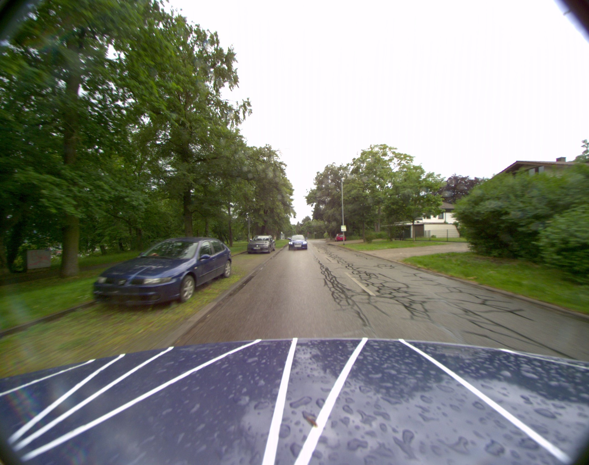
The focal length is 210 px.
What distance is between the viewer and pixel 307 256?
14.5 m

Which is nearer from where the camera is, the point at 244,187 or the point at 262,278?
the point at 262,278

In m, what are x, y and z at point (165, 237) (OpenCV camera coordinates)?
(-25.16, 0.51, 39.84)

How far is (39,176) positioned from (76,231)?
10.8ft

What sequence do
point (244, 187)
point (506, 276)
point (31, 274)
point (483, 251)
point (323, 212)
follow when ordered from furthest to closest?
point (323, 212), point (244, 187), point (31, 274), point (483, 251), point (506, 276)

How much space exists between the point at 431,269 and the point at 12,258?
2341cm

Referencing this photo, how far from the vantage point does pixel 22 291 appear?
8.31m

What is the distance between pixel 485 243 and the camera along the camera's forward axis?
10.0 metres

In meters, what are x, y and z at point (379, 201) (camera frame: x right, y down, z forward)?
(10.06, -3.98, 24.91)

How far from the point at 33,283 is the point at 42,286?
179 cm

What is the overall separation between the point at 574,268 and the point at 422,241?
73.1 ft

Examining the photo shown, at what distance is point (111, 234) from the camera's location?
71.3 ft

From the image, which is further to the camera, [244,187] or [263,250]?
[244,187]

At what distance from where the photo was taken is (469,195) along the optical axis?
10.5 meters

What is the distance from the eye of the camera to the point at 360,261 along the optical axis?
12119mm

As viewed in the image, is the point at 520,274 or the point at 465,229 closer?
the point at 520,274

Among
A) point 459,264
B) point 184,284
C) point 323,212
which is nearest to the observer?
point 184,284

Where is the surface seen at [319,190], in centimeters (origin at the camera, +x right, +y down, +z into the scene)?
(508, -952, 4447)

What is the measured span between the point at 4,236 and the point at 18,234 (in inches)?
116

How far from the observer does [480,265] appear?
330 inches

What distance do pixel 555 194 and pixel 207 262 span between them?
11.0 metres

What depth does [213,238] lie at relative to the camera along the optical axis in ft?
226

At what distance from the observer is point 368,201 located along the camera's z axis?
995 inches
